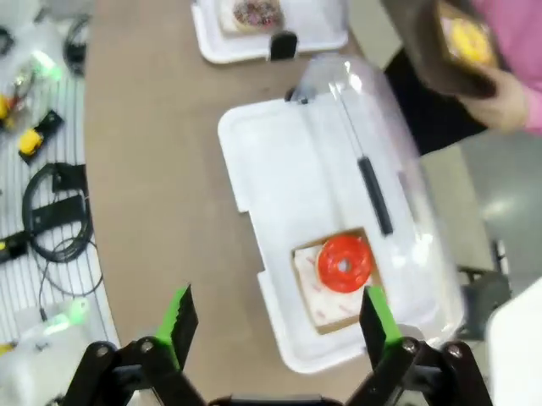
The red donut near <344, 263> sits 18.6in from the camera.
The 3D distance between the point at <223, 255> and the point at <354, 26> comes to 72.6in.
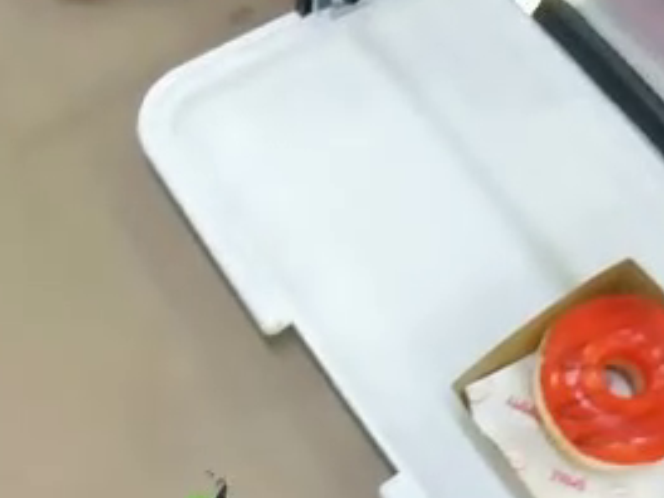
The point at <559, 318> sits 18.4in from the camera.
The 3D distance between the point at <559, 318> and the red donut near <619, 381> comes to 1.9in.
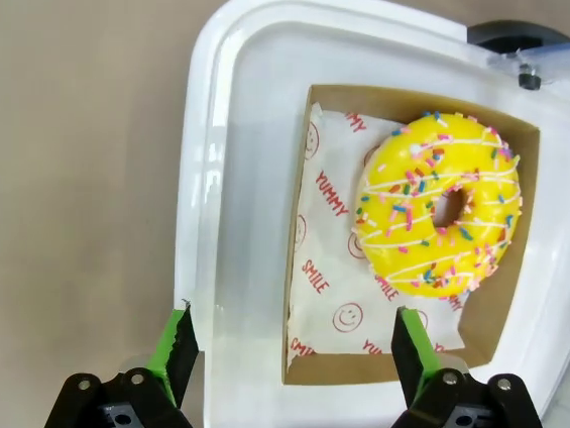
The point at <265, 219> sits 7.1in from the camera.
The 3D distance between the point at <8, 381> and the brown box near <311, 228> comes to 9.6in.
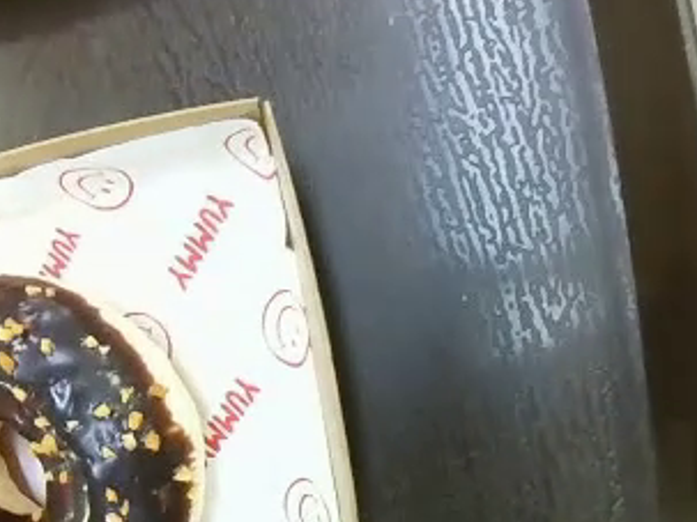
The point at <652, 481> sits 7.4in from the camera.
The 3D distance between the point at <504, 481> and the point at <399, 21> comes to 4.5in.
